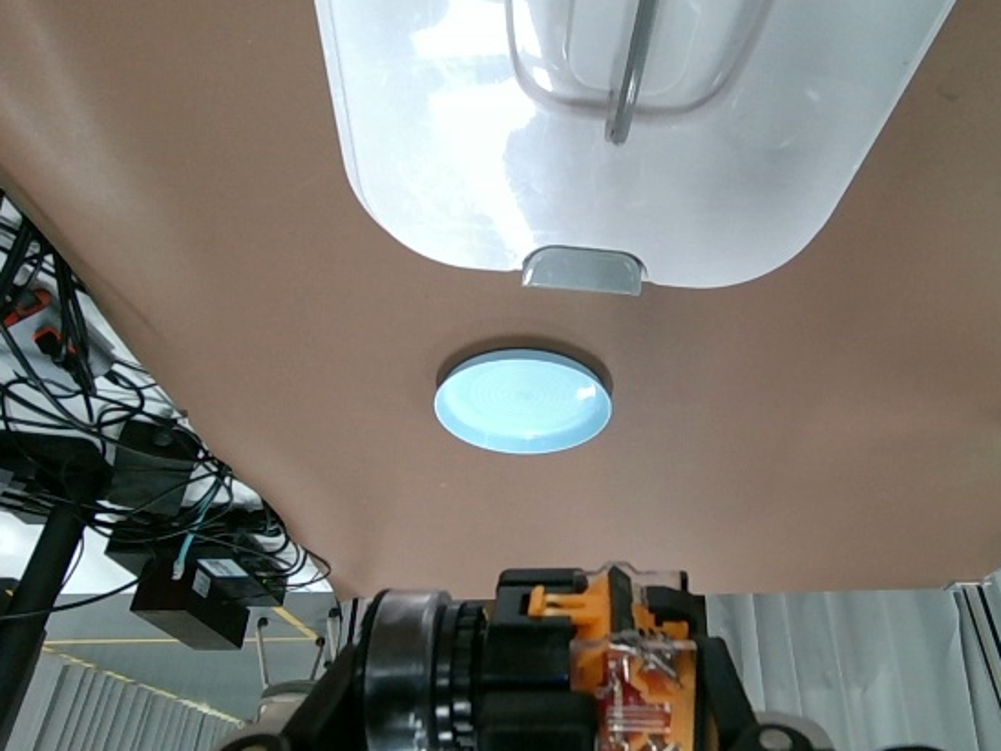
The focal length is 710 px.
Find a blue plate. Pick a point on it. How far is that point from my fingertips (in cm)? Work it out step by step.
Where the fingertips would meet: at (533, 665), depth ~ 16.4 cm
Blue plate: at (516, 401), depth ~ 73.6 cm
Forward = object depth - fingertip depth = 73.6 - 16.4 = 57.2 cm
Right of the fingertips ~ -5.5 cm
Down from the fingertips ~ -6.7 cm
Straight-line distance = sqrt(forward**2 + right**2 + down**2) = sqrt(57.2**2 + (-5.5)**2 + (-6.7)**2) = 57.9 cm
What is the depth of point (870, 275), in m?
0.596
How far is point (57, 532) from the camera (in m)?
0.918
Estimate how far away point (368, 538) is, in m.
1.064
